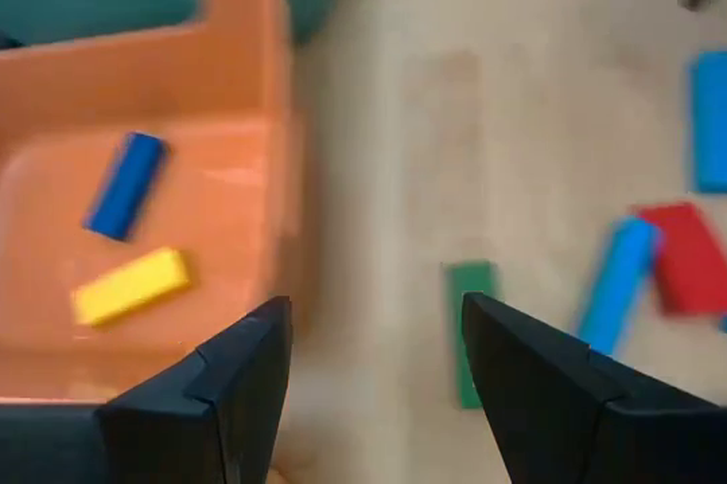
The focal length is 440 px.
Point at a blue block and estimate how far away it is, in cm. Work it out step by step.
Pixel: (123, 184)
Opposite edges: (104, 234), (152, 136)
Span in pixels = √((152 − 104)² + (234 − 136)²) = 109 px
True span ≈ 7.0 cm
Distance from the camera = focal length × true span / span in pixels = 440 × 7.0 / 109 = 28.3 cm
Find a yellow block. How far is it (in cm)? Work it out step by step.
Pixel: (132, 285)
Opposite edges: (75, 313), (186, 262)
Span in pixels = √((186 − 75)² + (313 − 262)²) = 122 px
True span ≈ 7.6 cm
Distance from the camera = focal length × true span / span in pixels = 440 × 7.6 / 122 = 27.4 cm
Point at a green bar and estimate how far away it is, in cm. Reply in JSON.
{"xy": [470, 280], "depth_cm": 22.8}
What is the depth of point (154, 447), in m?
0.044
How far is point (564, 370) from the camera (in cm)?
6.7
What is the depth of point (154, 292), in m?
0.259
